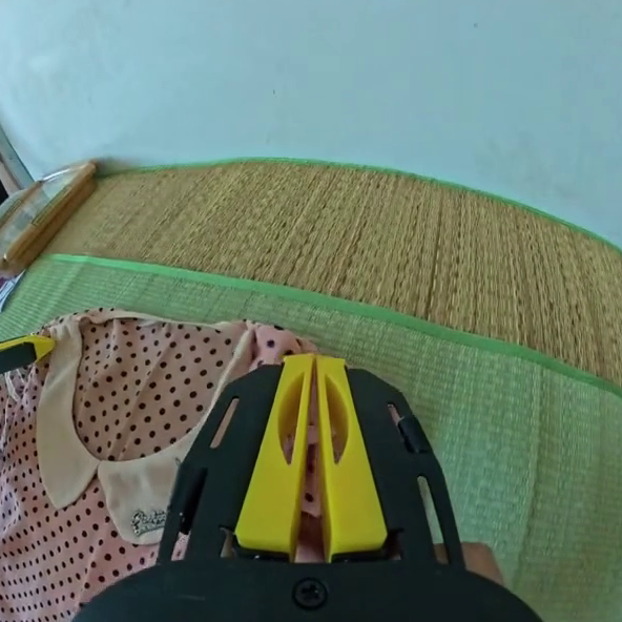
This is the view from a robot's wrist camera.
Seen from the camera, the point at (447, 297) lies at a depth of 406 millimetres.
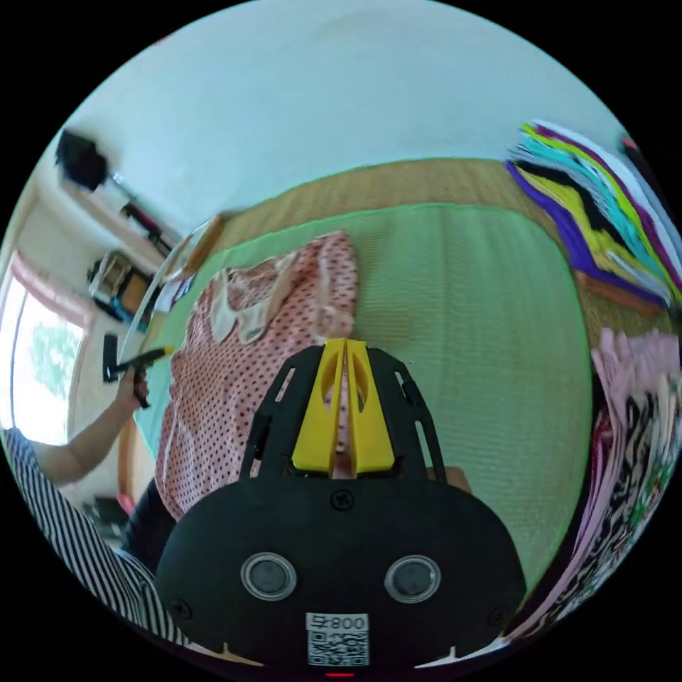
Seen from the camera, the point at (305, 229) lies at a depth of 606 millimetres.
